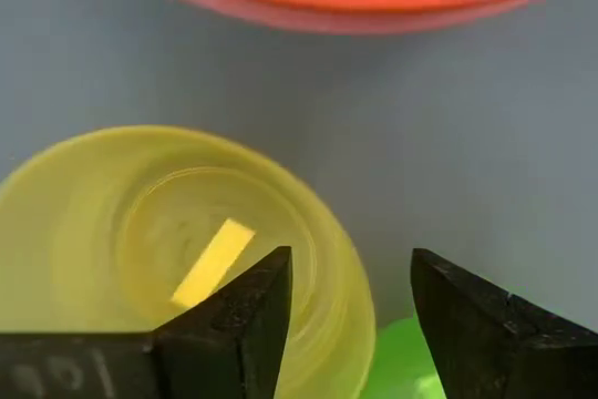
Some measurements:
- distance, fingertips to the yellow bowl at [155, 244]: 0.083 metres
